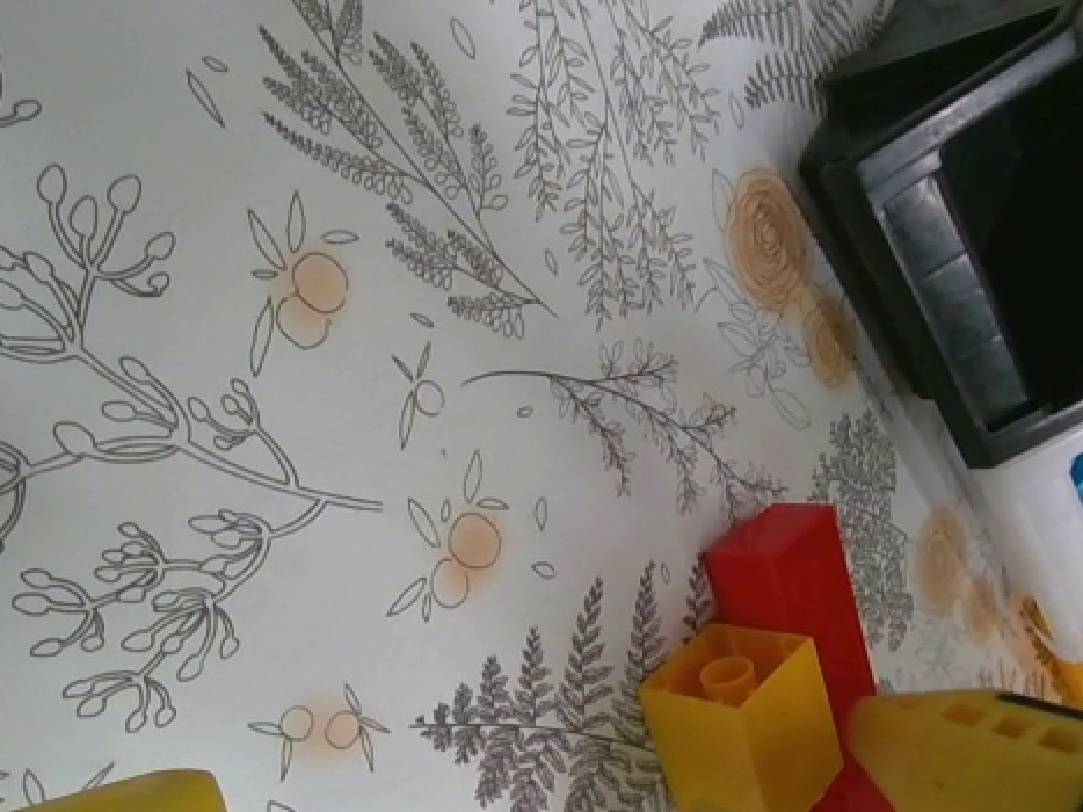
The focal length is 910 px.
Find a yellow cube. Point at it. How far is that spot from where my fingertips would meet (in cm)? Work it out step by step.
Where the fingertips would meet: pixel (667, 805), depth ≈ 9.4 cm
Yellow cube: pixel (738, 715), depth ≈ 19.8 cm
Ahead = object depth − fingertip depth = 19.8 − 9.4 = 10.4 cm
Right of the fingertips ≈ 1.8 cm
Down from the fingertips ≈ 1.9 cm
Distance = √(ahead² + right² + down²) = √(10.4² + 1.8² + 1.9²) = 10.7 cm
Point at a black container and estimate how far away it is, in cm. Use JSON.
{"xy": [1009, 165], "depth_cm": 37.7}
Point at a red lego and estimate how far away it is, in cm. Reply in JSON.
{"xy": [778, 571], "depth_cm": 22.1}
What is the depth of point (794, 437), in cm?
26.7
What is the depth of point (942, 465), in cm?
33.9
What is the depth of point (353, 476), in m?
0.164
